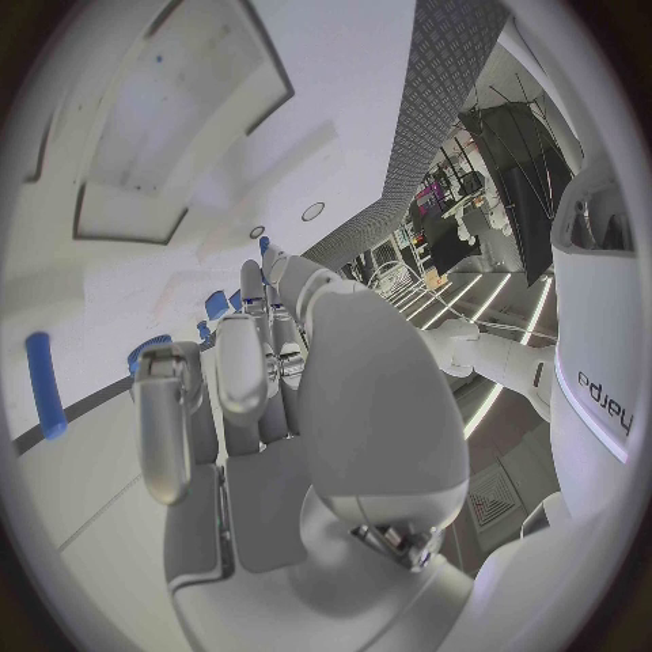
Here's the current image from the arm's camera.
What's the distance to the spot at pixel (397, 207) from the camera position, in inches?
It's about 12.0 in away.
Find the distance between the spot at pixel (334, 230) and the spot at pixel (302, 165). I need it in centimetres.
I get 15.8 cm.
